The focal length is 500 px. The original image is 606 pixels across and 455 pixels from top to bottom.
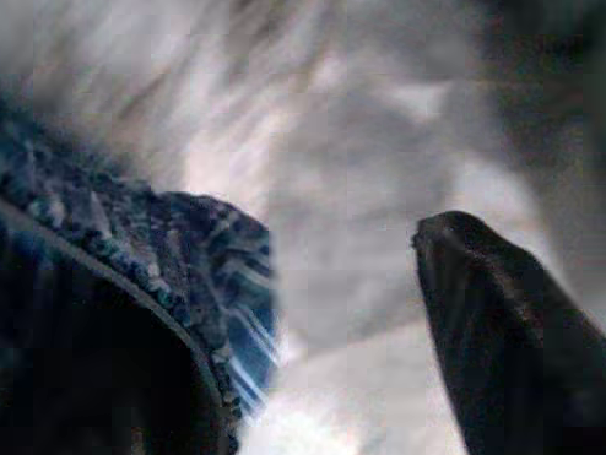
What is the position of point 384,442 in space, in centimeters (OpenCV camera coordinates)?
(10.8, 28.6, 67.9)

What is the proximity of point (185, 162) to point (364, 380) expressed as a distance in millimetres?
462

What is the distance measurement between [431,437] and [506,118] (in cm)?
54.1

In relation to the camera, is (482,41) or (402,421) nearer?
(402,421)

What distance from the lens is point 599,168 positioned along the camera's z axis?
0.81 m

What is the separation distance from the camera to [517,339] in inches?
2.50

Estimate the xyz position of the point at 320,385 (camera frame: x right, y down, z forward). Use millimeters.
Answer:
(24, 223, 709)

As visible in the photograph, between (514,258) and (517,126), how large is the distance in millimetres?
884

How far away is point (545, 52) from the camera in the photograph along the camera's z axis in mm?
921

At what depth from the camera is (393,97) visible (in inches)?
35.32

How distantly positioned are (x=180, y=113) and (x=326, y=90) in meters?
0.27

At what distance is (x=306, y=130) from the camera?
0.87 m

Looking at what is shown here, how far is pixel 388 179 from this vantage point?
83.9 centimetres

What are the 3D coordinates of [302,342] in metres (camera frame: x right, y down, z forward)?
(-0.002, 0.169, 0.735)

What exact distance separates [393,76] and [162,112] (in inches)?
17.08

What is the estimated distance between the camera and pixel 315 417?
27.25 inches

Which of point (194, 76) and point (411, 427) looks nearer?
point (411, 427)

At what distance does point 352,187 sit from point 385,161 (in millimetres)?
75

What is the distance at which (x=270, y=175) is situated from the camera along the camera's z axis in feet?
2.75

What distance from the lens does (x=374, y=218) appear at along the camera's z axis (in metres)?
0.81
